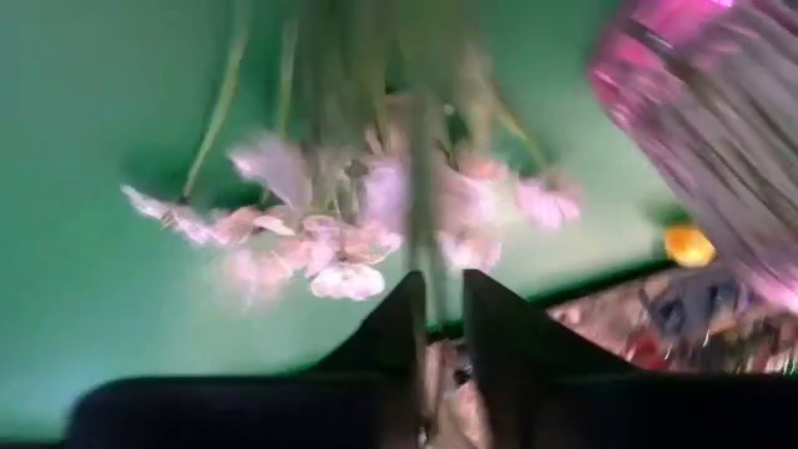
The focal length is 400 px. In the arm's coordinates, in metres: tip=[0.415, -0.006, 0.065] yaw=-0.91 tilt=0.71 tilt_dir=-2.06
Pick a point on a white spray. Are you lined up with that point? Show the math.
White spray: at (338, 243)
Where the gripper would land if lowered vertically: (381, 160)
Offset right in the picture ~ -0.022 m
Offset up in the picture ~ -0.038 m
Picture right, in the arm's axes = (cos(yaw), sin(yaw)) = (cos(-0.91), sin(-0.91)) = (0.614, -0.790)
Picture up, in the arm's axes = (-sin(yaw), cos(yaw)) = (0.790, 0.614)
Move = offset right * picture right + offset up * picture up = -0.022 * (0.614, -0.790) + (-0.038) * (0.790, 0.614) = (-0.044, -0.006) m
Target = tip + move = (0.415, -0.006) + (-0.044, -0.006) = (0.371, -0.012) m
Distance to move = sqrt((-0.044)**2 + (-0.006)**2) = 0.044 m
Lined up (within 0.02 m)? 0.044 >= 0.02, so no
